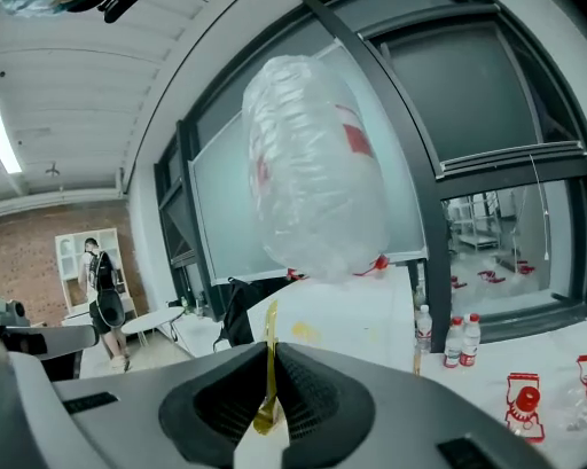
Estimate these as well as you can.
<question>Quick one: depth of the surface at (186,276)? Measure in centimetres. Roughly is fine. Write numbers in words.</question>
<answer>two hundred twenty-four centimetres</answer>
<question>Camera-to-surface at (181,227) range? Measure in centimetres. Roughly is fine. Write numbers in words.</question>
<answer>one hundred ninety-six centimetres</answer>
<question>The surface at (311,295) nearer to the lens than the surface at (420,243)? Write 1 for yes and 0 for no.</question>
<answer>1</answer>
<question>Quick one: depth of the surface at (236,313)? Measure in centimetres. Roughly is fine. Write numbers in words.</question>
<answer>one hundred thirteen centimetres</answer>
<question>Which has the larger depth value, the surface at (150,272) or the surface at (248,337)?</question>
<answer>the surface at (150,272)</answer>
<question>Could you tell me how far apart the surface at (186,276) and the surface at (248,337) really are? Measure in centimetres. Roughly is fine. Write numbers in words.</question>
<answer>one hundred seventy-six centimetres</answer>
